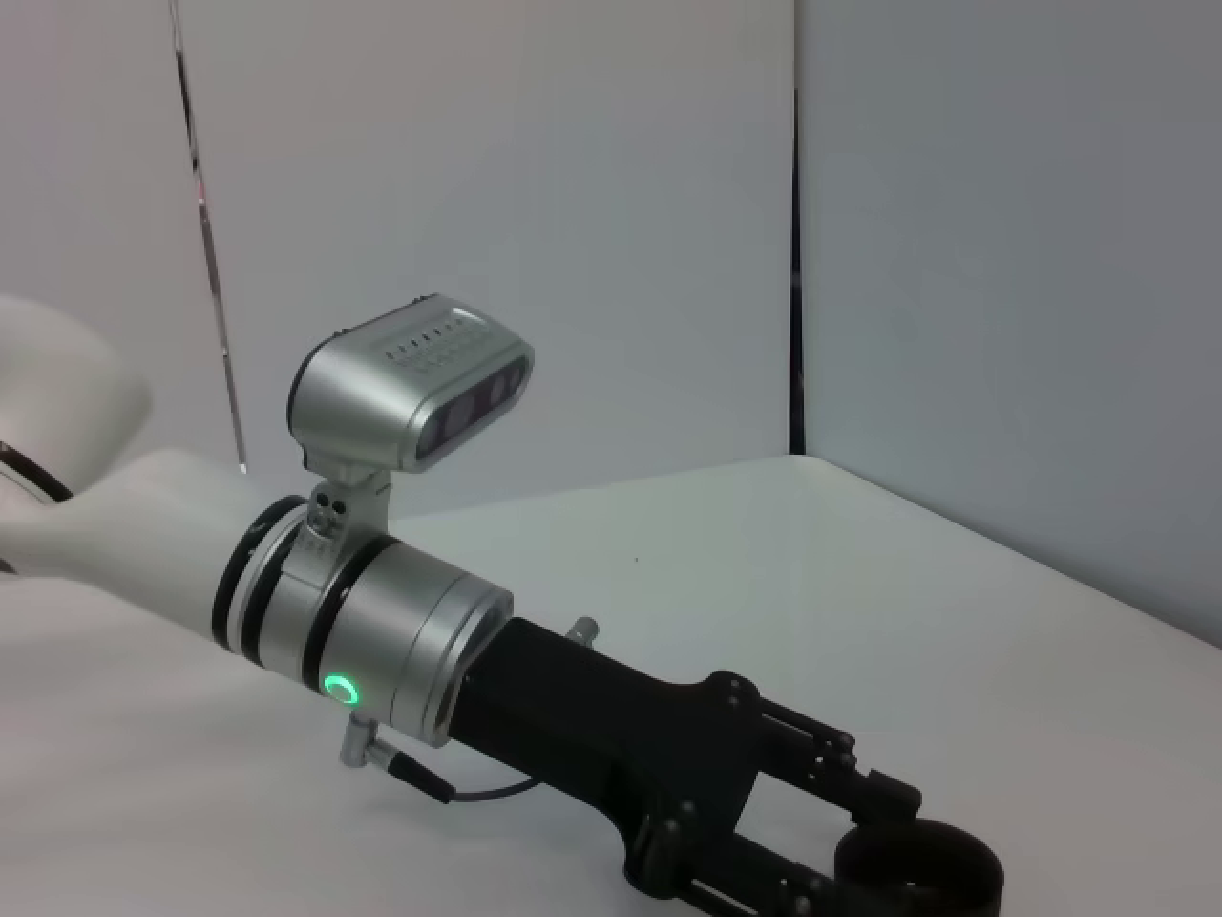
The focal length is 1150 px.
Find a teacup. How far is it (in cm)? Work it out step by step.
Position in the image: (927, 874)
Opposite edges: (835, 868), (1001, 868)
Apparent size = 1001 − 835 = 166 px
Physical size ≈ 5.1 cm
Depth = focal length × physical size ÷ apparent size = 1150 × 5.1 ÷ 166 = 35.3 cm
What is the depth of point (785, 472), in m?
0.866
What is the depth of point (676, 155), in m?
0.798
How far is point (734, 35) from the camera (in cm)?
79.0
